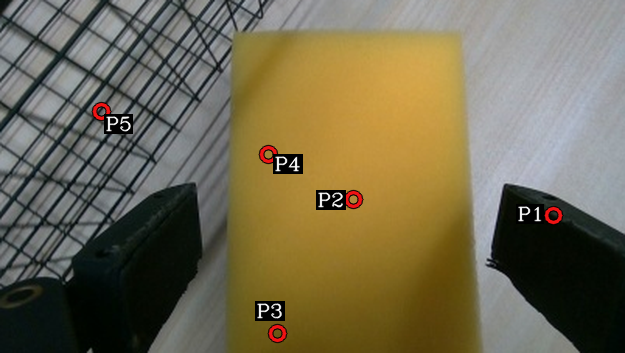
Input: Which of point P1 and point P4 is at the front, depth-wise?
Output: Point P1.
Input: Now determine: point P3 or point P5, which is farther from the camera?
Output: Point P5.
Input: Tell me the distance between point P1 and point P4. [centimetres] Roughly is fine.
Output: 7 centimetres.
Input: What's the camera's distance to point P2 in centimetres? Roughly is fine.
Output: 9 centimetres.
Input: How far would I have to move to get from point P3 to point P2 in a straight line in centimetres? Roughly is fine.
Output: 4 centimetres.
